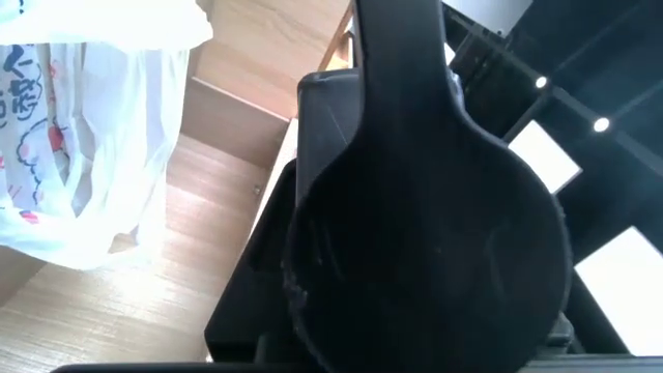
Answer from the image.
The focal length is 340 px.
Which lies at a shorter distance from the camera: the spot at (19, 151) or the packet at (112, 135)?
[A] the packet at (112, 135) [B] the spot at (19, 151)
B
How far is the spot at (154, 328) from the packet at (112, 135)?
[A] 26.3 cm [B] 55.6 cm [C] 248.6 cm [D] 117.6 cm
A
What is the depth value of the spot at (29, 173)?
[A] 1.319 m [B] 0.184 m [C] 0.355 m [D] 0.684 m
C
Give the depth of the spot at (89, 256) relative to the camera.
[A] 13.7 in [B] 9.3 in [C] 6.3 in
A
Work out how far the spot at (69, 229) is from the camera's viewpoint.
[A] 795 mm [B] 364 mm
B
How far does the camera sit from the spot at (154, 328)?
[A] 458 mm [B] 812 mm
A
